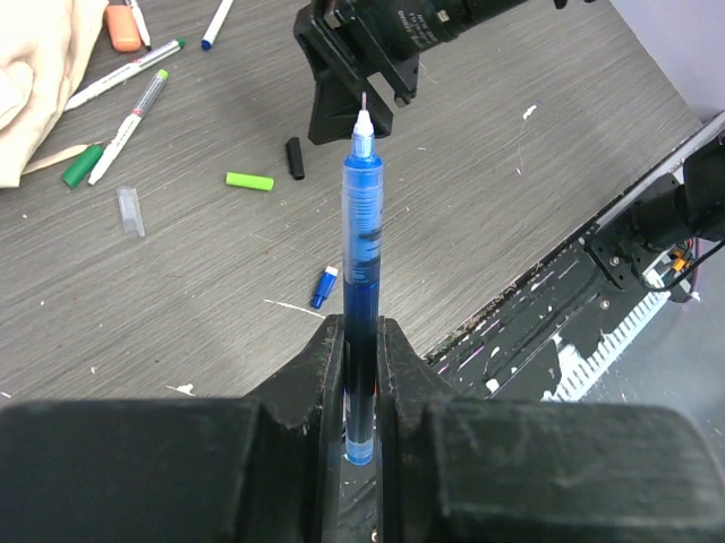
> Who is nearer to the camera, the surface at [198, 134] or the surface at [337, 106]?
The surface at [337, 106]
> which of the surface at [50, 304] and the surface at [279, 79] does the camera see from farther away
The surface at [279, 79]
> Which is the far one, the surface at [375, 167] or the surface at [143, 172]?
The surface at [143, 172]
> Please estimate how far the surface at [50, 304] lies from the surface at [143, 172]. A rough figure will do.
5 inches
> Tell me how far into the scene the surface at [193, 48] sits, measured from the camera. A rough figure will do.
17 inches
